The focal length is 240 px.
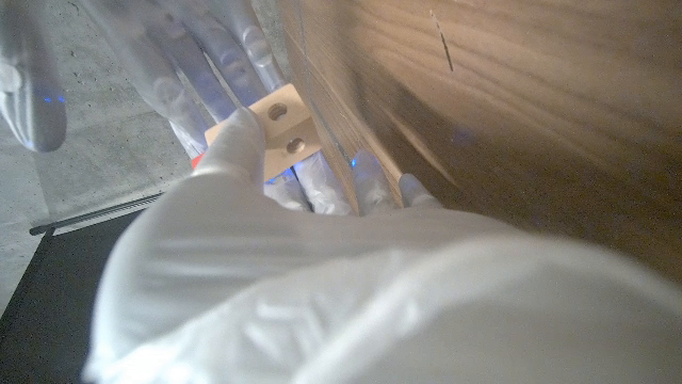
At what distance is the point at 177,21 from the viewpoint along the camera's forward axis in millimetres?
157

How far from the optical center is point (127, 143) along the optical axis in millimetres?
667

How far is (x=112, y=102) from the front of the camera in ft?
1.964

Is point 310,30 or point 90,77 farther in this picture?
point 90,77

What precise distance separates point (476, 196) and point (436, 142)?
0.045 metres

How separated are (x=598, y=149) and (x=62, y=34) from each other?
839 millimetres

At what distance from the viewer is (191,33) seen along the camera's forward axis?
164 mm

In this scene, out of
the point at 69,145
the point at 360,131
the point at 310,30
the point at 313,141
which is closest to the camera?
the point at 313,141

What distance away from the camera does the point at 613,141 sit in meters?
0.083

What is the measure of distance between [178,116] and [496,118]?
188 mm

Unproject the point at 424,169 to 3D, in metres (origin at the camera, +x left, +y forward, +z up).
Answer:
(-0.073, 0.194, 0.022)

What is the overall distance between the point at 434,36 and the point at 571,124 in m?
0.089

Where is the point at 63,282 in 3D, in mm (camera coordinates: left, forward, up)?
(687, 599, -194)

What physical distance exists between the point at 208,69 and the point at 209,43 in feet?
0.055

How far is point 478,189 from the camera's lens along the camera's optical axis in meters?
0.146

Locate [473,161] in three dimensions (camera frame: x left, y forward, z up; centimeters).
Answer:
(-8.3, 14.3, 2.0)

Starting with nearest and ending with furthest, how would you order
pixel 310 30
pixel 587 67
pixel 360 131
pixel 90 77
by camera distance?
pixel 587 67 → pixel 360 131 → pixel 310 30 → pixel 90 77

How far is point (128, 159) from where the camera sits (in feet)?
2.279

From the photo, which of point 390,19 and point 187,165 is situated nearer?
point 390,19

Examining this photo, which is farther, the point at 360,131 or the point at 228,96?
the point at 360,131

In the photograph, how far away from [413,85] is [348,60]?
5.11 inches

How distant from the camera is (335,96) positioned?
1.180 feet

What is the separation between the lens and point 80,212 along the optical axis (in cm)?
74.4
